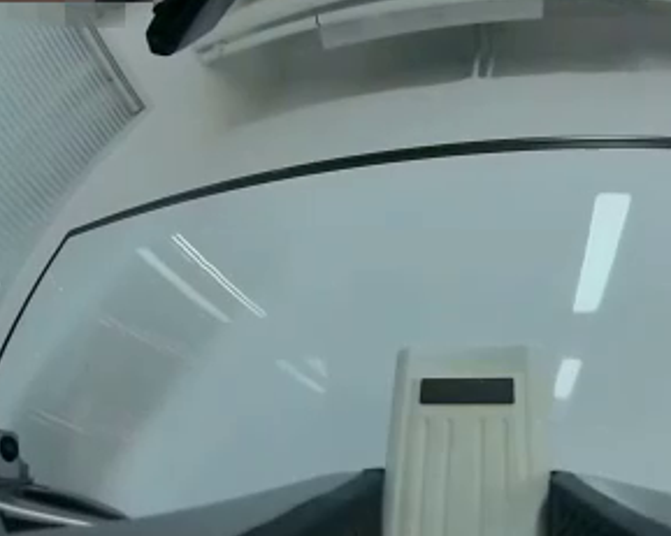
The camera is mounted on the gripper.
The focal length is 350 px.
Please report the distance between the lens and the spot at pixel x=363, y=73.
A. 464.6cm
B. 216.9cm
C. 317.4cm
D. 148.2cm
D.
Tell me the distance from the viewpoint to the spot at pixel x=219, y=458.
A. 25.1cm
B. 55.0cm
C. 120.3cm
A.
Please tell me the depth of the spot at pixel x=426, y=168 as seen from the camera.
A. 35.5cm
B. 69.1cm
A.
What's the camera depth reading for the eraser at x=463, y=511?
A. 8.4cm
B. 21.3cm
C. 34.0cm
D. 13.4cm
A.
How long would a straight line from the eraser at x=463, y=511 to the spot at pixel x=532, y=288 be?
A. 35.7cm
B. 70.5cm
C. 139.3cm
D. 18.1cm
D.
